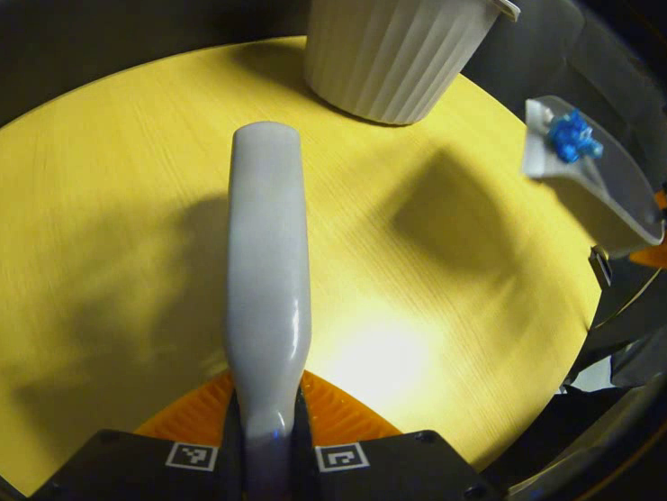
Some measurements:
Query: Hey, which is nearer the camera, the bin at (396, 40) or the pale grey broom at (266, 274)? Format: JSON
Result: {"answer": "pale grey broom"}
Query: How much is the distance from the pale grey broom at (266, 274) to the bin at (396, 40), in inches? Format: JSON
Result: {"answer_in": 9.8}
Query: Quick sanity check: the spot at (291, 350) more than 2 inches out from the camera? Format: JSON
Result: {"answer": true}
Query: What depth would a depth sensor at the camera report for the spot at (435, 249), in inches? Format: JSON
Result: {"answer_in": 9.7}
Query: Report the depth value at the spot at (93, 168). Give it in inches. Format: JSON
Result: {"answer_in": 7.6}
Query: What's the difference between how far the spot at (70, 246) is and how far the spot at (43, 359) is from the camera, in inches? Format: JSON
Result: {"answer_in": 1.7}
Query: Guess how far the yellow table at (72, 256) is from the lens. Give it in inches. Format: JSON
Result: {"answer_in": 6.2}
